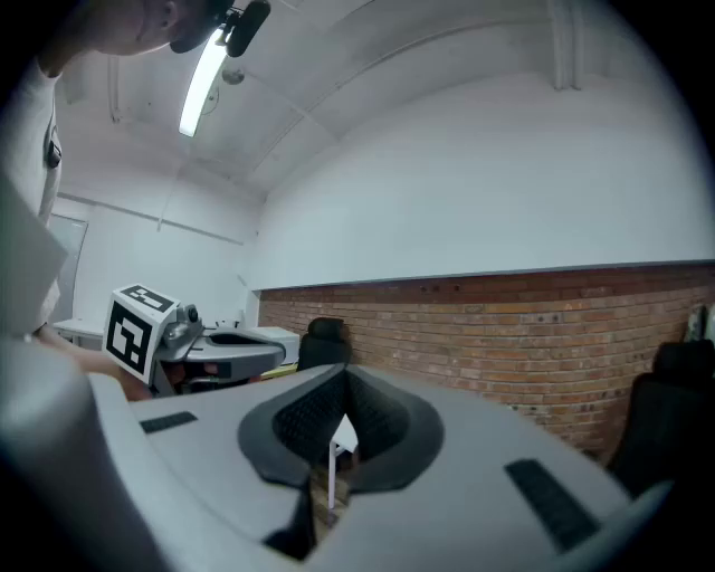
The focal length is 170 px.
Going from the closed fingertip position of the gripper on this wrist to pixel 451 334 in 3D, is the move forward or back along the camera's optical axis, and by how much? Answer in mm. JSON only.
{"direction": "forward", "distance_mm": 714}

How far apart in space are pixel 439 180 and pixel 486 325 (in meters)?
0.846

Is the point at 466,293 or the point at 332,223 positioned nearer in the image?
the point at 466,293

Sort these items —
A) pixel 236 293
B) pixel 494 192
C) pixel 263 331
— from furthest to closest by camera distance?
pixel 236 293 > pixel 263 331 > pixel 494 192

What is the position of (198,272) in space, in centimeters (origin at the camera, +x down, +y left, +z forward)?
(-14.6, 197.1, 165.7)

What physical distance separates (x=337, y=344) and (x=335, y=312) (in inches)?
11.41

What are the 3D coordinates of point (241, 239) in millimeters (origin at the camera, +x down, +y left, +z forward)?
(-641, 1653, 2140)

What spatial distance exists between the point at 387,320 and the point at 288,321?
1124mm

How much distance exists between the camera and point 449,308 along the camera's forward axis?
85.1 centimetres

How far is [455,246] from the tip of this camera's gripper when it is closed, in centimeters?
85.4

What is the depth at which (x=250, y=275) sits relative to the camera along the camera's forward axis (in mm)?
2182

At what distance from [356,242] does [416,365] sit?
0.865m

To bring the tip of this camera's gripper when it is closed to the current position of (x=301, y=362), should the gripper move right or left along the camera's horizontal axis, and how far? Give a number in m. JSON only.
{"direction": "left", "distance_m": 0.420}

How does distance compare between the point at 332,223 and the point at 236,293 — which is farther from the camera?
the point at 236,293

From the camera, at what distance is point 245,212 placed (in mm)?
2178

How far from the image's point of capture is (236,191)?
205.6cm

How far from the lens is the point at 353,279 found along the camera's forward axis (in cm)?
110.4

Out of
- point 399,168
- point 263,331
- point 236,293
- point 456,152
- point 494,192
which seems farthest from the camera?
point 236,293

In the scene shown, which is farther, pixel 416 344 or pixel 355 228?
pixel 355 228

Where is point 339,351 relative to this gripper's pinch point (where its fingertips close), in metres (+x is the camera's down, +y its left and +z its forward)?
(0.403, 0.106, 0.980)

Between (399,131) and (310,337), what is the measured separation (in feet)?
5.925

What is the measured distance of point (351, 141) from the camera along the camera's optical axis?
1.368 metres

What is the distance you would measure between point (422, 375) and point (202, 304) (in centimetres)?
244.7

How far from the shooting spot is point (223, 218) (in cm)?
192.6

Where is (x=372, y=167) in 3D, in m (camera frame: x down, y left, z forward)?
(-0.905, -0.130, 1.153)

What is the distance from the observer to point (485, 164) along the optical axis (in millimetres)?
684

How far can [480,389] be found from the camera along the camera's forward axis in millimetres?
666
